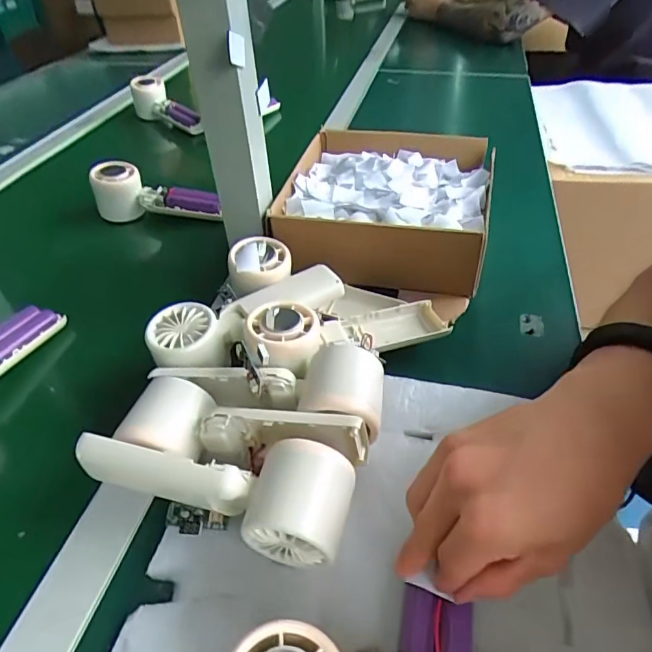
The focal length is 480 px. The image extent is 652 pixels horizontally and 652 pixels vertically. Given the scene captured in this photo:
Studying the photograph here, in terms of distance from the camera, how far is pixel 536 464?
0.209 meters

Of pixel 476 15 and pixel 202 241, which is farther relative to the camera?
pixel 476 15

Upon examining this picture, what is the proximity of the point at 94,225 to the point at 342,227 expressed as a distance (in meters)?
0.341

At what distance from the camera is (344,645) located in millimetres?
260

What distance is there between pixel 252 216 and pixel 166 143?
0.503m

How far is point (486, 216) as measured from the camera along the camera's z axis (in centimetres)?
44.0

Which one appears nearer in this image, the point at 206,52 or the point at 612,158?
the point at 206,52

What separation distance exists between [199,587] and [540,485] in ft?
0.653

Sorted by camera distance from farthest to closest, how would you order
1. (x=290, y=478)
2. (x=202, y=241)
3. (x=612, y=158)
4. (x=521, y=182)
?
(x=612, y=158) → (x=521, y=182) → (x=202, y=241) → (x=290, y=478)

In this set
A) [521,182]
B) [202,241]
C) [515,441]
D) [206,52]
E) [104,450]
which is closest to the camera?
[515,441]

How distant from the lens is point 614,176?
80.2cm

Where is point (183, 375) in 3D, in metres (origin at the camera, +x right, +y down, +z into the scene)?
(-0.101, 0.035, 0.341)

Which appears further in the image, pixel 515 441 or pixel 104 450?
pixel 104 450

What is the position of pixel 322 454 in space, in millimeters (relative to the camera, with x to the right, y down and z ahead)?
(-2, 74, 275)

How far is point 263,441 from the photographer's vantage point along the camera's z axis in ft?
1.076

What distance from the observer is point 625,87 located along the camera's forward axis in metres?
1.055

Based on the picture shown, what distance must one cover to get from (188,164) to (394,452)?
740 mm

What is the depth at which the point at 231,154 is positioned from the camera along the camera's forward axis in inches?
16.31

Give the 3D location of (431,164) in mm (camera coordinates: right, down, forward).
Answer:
(120, -184, 549)

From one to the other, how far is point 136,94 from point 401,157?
533mm

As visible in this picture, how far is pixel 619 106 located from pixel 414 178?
82.0 centimetres

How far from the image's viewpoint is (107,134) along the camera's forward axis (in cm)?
87.4

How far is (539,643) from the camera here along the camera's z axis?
25.2 centimetres
